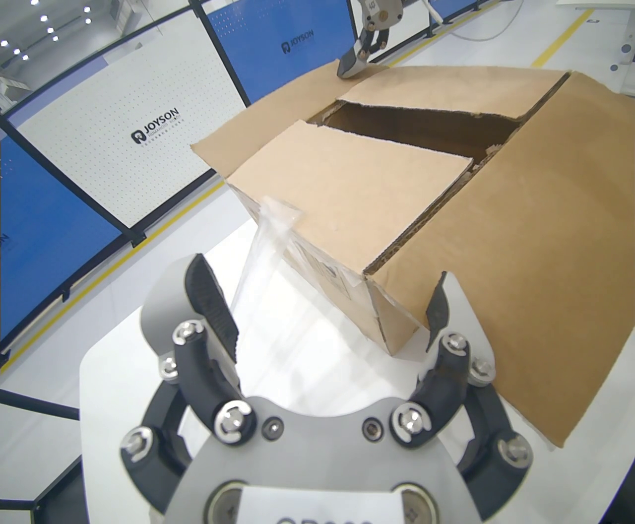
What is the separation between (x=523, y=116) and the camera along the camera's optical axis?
0.18m

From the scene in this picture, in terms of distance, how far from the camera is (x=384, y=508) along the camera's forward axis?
0.04 metres

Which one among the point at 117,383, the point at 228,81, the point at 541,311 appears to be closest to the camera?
the point at 541,311

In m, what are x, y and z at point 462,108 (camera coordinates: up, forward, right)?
(0.141, 0.210, 0.129)

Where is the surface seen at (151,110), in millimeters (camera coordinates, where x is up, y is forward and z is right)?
(1126, 1676, -1274)

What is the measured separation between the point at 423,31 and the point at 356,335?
13.104ft

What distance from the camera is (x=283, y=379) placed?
28.2cm

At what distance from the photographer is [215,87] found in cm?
185.7

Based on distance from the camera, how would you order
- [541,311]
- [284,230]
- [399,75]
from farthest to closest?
1. [399,75]
2. [284,230]
3. [541,311]

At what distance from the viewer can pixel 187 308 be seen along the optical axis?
8.2 centimetres

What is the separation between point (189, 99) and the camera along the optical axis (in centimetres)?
179.2

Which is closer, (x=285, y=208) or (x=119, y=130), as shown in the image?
(x=285, y=208)

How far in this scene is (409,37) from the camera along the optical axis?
8.765 feet

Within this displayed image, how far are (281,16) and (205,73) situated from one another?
0.83 metres

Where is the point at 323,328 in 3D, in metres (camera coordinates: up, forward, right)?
(-0.085, 0.305, 0.002)

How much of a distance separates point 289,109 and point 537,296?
35.3 centimetres

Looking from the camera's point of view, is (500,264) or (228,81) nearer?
(500,264)

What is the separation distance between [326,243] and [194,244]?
1.82 meters

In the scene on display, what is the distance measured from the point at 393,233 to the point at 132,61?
2.32 metres

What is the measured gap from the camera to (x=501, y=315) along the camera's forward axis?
0.11 meters

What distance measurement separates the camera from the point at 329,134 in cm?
24.7

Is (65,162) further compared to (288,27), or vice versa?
(288,27)

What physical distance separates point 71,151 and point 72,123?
7.13 inches
